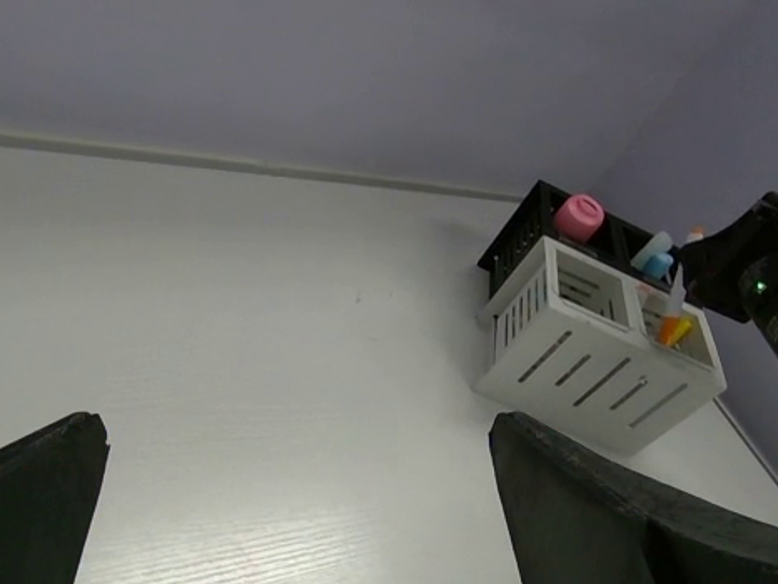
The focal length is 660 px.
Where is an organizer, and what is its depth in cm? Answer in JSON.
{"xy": [578, 361], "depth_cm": 59.7}
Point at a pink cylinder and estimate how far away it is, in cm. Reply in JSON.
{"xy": [578, 217], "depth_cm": 64.2}
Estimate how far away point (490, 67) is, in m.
0.785
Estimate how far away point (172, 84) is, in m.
0.676
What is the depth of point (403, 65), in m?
0.746
